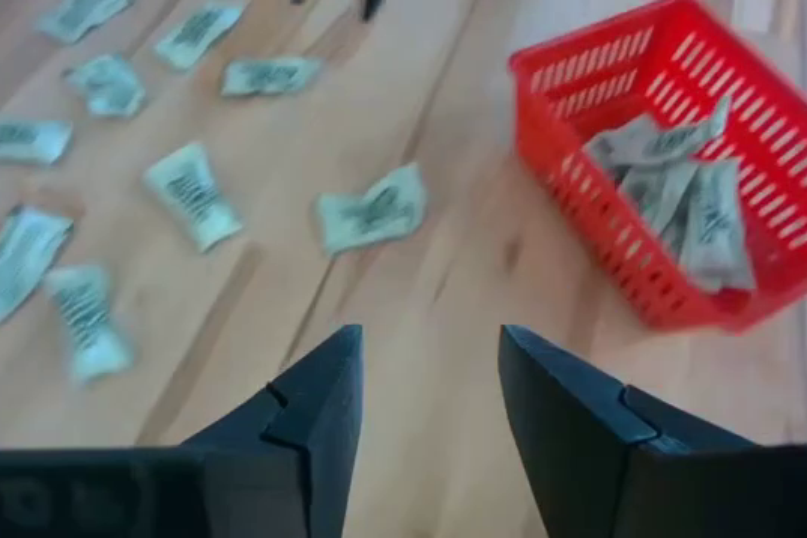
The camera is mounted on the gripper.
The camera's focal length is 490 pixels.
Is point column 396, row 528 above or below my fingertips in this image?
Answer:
below
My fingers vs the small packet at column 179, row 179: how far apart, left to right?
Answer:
left by 122 millimeters
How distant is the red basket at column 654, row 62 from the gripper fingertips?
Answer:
246 millimeters
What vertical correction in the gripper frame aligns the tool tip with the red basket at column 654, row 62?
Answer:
up by 68 millimeters
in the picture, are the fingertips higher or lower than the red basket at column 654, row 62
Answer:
lower
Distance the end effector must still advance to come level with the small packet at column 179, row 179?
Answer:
156 millimeters
